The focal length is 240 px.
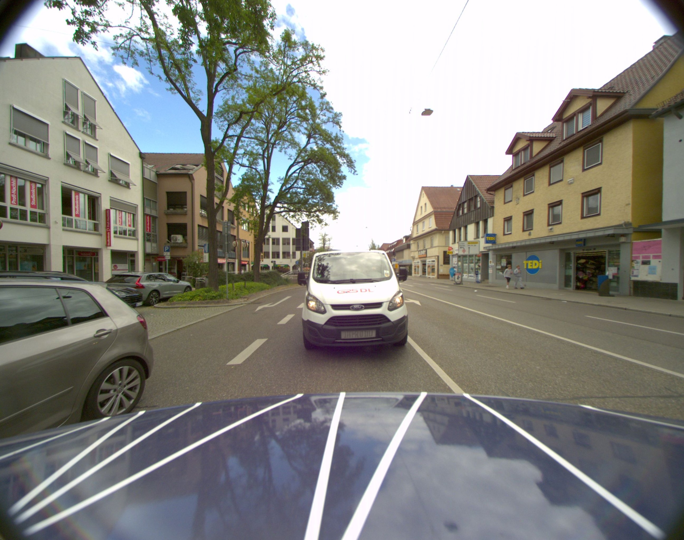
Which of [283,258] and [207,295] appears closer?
[207,295]

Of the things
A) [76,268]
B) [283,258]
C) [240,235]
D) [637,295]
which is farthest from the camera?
[283,258]

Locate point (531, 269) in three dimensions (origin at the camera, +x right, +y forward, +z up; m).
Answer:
(13.77, 17.56, 0.27)

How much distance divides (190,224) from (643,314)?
31628 millimetres

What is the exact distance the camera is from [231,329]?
7079 mm

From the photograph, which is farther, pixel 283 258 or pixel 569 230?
pixel 283 258

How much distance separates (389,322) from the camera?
12.6ft

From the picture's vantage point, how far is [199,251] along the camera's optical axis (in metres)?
25.1

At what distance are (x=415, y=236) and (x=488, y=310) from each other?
37.8 meters

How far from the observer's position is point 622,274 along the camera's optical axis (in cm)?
1182

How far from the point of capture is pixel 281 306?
1125cm

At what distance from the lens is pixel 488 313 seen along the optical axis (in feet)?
27.2

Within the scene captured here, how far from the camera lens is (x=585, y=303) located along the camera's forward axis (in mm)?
10635

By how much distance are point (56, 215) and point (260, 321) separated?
17.3 metres

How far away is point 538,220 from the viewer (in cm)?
1697

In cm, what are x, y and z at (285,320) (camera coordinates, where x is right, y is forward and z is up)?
(-199, 820, -162)

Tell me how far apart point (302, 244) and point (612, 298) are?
2148 cm

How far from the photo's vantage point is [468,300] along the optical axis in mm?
11381

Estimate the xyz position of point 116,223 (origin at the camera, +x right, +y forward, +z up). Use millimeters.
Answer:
(-18009, 19076, 3867)

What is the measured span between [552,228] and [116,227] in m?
31.8

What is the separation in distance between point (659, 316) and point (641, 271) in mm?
4909

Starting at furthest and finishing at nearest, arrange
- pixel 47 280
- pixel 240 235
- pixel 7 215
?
pixel 240 235 → pixel 7 215 → pixel 47 280

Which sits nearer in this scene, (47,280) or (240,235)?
(47,280)
